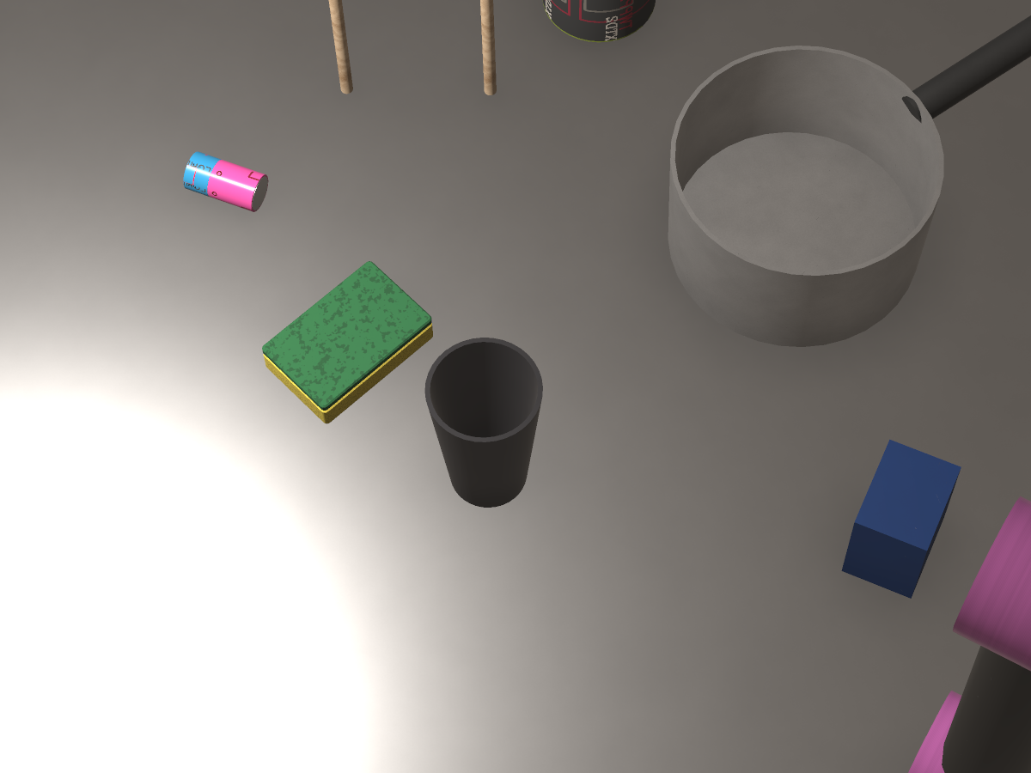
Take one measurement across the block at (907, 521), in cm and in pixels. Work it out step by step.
Actual size ≈ 4.6 cm
Edges: (862, 503), (937, 533)
Size in pixels = sqrt((937 - 862)^2 + (533 - 503)^2) = 81 px
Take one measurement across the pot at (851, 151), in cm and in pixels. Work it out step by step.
Actual size ≈ 17.6 cm
Edges: (839, 50), (873, 324)
Size in pixels = sqrt((873 - 839)^2 + (324 - 50)^2) = 276 px
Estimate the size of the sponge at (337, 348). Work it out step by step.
Actual size ≈ 9.7 cm
Edges: (289, 389), (406, 293)
Size in pixels = sqrt((406 - 289)^2 + (389 - 293)^2) = 151 px
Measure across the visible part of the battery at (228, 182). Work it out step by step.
Actual size ≈ 5.5 cm
Edges: (185, 168), (264, 195)
Size in pixels = sqrt((264 - 185)^2 + (195 - 168)^2) = 83 px
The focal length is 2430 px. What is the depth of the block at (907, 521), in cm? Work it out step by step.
Distance = focal length * actual size / size in pixels = 2430 * 4.6 / 81 = 138.0 cm
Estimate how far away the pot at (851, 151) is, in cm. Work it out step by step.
Distance = focal length * actual size / size in pixels = 2430 * 17.6 / 276 = 155.0 cm
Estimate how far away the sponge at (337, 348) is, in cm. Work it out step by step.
Distance = focal length * actual size / size in pixels = 2430 * 9.7 / 151 = 156.1 cm
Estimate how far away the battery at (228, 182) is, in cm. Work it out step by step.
Distance = focal length * actual size / size in pixels = 2430 * 5.5 / 83 = 161.0 cm
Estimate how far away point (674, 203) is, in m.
1.522
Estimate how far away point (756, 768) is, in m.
1.428
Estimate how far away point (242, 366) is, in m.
1.557
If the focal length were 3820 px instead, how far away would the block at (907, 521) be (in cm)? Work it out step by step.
Distance = focal length * actual size / size in pixels = 3820 * 4.6 / 81 = 216.9 cm
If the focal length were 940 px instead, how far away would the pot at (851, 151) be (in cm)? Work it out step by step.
Distance = focal length * actual size / size in pixels = 940 * 17.6 / 276 = 59.9 cm
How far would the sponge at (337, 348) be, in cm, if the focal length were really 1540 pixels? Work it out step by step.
Distance = focal length * actual size / size in pixels = 1540 * 9.7 / 151 = 98.9 cm
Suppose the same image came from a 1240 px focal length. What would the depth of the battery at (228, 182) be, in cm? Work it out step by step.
Distance = focal length * actual size / size in pixels = 1240 * 5.5 / 83 = 82.2 cm
